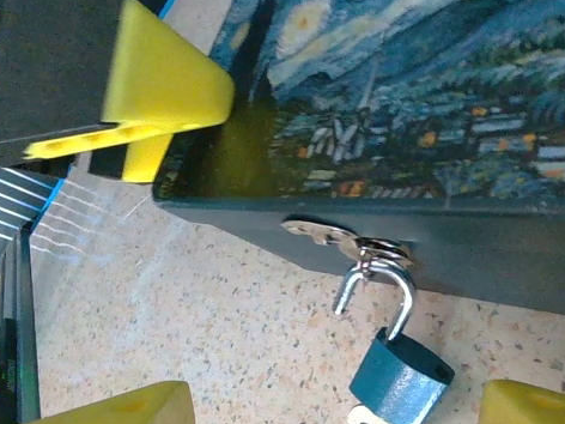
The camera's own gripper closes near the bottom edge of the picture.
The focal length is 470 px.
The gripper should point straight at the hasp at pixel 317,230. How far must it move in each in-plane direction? 0.4 centimetres left and 2.3 centimetres up
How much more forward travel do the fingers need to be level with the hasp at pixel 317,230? 3.2 centimetres
